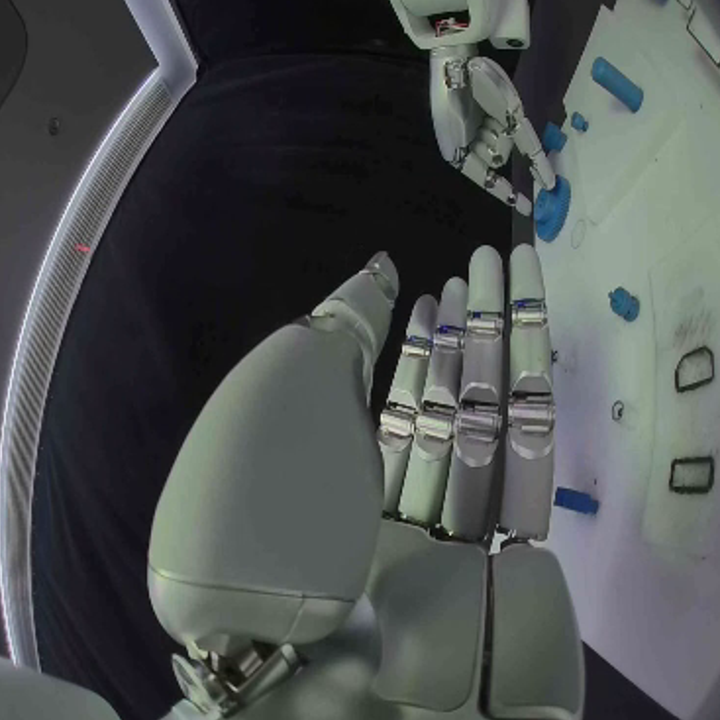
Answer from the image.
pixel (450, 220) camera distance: 60cm
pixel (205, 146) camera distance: 79cm
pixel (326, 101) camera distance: 73cm
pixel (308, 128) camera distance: 71cm
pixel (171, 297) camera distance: 68cm
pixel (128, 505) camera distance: 59cm
